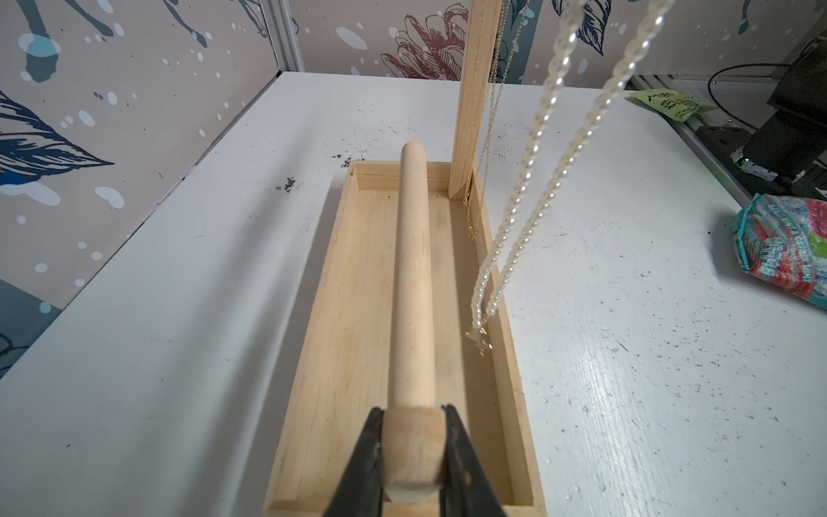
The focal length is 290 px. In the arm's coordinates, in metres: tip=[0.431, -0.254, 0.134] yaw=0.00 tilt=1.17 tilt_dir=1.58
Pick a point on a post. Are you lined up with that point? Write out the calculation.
Post: at (483, 18)
Going straight down, the gripper lands at: (411, 417)
Gap right in the picture ≈ 0.057 m
Gap up in the picture ≈ 0.251 m
Picture right, in the arm's axes = (cos(yaw), sin(yaw)) = (cos(0.00), sin(0.00)) = (1.000, 0.000)
Picture up, in the arm's axes = (-sin(yaw), cos(yaw)) = (0.000, 1.000)
Move = gap right × picture right + gap up × picture up = 0.057 × (1.000, 0.000) + 0.251 × (0.000, 1.000) = (0.057, 0.251) m
New position = tip + move = (0.431, -0.254) + (0.057, 0.251) = (0.488, -0.003) m
Length of the move = √(0.057² + 0.251²) = 0.257 m
Lined up (within 0.02 m)? 0.257 ≥ 0.02, so no
